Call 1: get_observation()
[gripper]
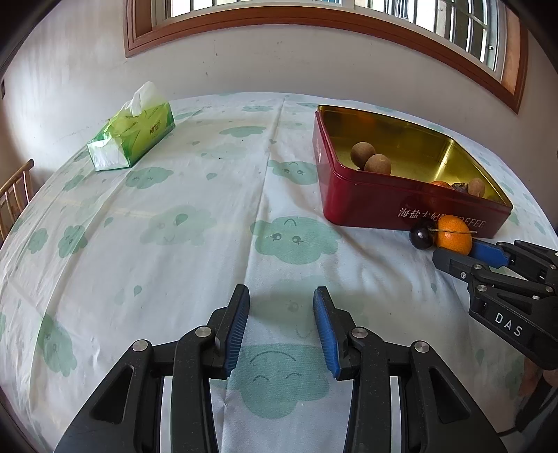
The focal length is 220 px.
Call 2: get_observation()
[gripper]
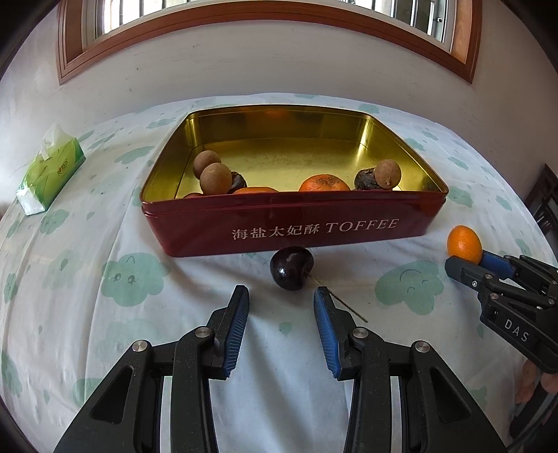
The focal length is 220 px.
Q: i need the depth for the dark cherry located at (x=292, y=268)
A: 12.2 cm
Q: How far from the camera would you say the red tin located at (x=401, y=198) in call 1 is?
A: 14.3 cm
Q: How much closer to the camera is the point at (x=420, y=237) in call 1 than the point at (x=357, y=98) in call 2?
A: 40.0 cm
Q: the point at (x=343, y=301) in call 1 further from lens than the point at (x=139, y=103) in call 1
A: no
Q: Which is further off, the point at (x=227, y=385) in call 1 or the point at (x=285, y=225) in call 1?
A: the point at (x=285, y=225) in call 1
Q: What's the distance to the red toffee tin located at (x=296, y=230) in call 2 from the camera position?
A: 13.8 cm
